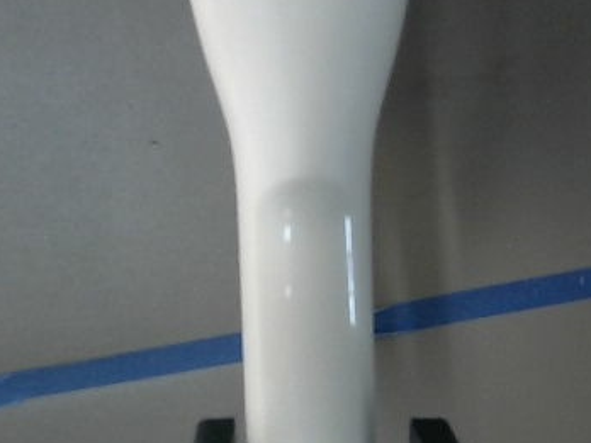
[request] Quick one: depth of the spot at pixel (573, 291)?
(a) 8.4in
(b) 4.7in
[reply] a
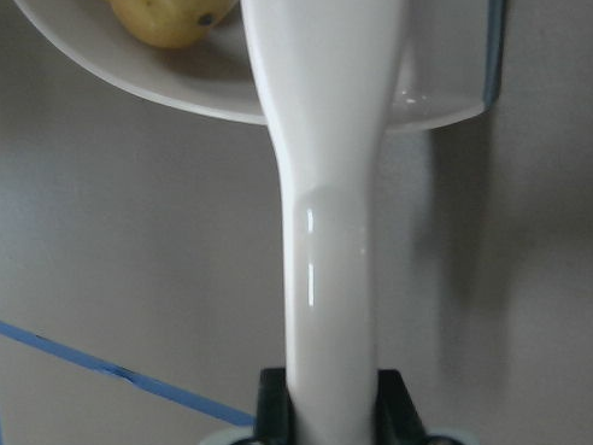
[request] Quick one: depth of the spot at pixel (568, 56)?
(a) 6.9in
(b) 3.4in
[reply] a
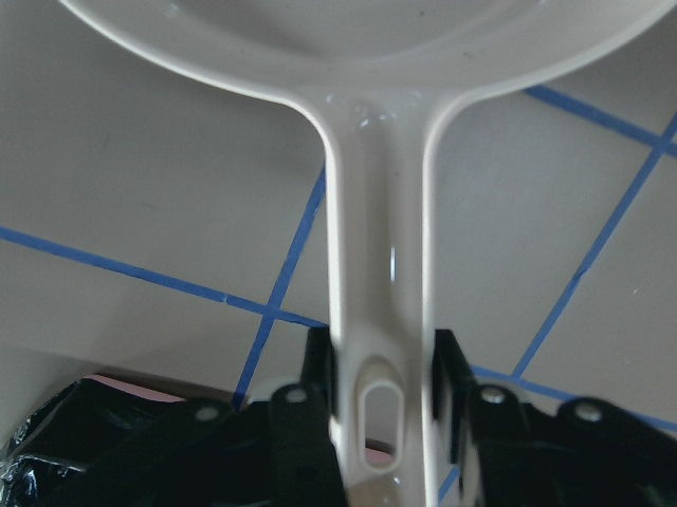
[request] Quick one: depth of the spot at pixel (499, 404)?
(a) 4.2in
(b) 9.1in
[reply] a
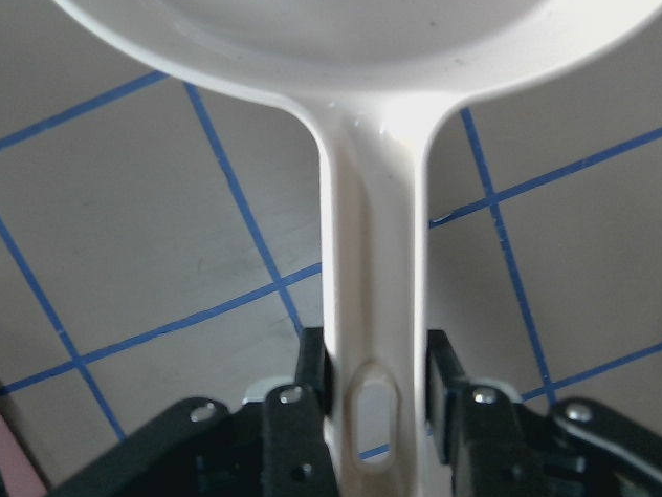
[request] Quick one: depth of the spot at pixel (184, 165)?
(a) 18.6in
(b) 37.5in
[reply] a
